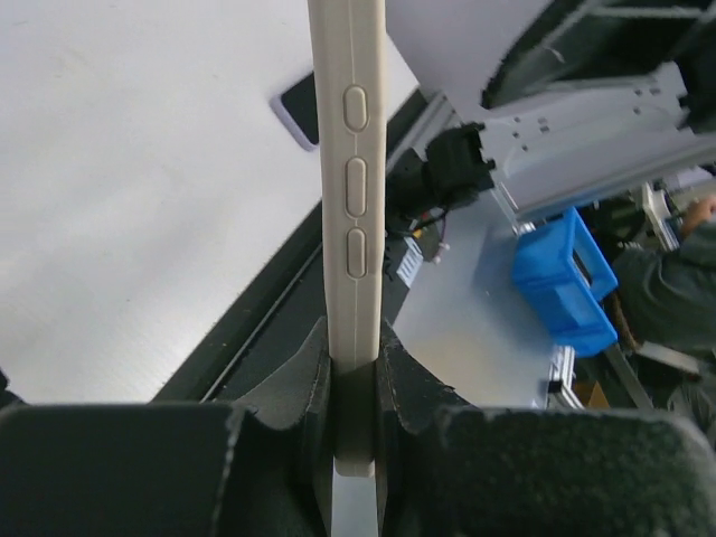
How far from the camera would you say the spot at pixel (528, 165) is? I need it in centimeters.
48.7 cm
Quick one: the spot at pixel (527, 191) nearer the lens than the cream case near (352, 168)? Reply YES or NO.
NO
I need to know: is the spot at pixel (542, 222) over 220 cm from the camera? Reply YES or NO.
NO
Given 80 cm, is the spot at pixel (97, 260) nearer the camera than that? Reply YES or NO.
YES
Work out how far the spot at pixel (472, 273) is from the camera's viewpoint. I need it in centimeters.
71.9 cm
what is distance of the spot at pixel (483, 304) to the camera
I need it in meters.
0.717 m
